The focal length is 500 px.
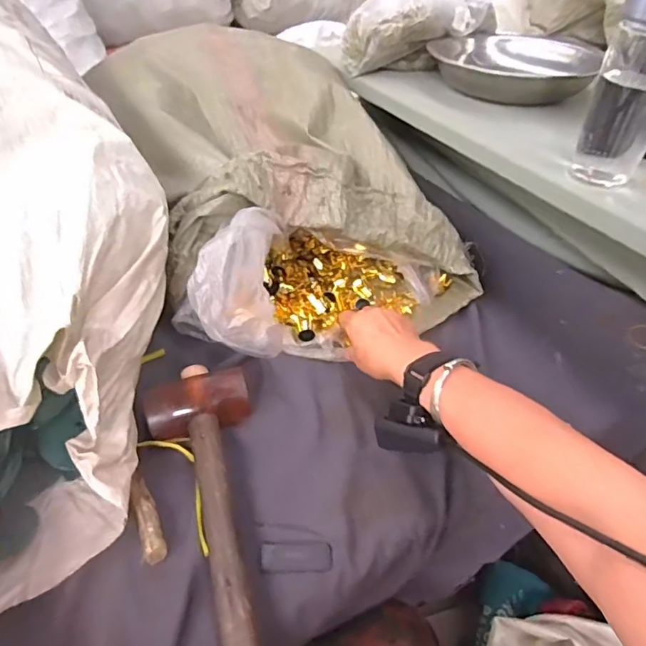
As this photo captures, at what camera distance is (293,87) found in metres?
0.758

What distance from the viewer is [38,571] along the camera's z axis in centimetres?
39.9

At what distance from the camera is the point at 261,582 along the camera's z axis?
407mm

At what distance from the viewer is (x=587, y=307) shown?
25.74 inches

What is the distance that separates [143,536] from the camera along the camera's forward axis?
41.7 centimetres

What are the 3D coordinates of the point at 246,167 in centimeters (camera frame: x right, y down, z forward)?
(-9.1, -18.5, 59.2)

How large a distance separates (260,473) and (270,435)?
4.5 cm

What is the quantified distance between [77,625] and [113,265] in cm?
29.0

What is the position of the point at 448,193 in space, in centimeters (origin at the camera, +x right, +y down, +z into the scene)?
(22.4, -23.1, 88.6)

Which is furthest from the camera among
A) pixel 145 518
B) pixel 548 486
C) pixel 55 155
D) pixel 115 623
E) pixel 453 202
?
pixel 453 202

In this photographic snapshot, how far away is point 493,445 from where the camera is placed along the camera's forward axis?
36.2cm

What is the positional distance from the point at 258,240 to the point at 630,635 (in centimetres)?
46.0

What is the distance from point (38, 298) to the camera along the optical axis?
40.2cm

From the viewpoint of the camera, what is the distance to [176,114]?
0.722 meters

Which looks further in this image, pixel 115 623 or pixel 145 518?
pixel 145 518

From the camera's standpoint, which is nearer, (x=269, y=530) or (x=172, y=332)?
(x=269, y=530)

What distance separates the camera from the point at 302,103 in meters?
0.737

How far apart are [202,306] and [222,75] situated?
0.506 meters

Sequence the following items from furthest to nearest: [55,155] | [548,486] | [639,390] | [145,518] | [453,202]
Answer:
[453,202]
[639,390]
[55,155]
[145,518]
[548,486]

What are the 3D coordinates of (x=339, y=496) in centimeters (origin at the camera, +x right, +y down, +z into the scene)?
(1.5, 16.0, 45.8)

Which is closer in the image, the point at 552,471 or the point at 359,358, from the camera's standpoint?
the point at 552,471

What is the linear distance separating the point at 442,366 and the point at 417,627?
23.5 cm

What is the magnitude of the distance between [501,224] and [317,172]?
1.168 feet
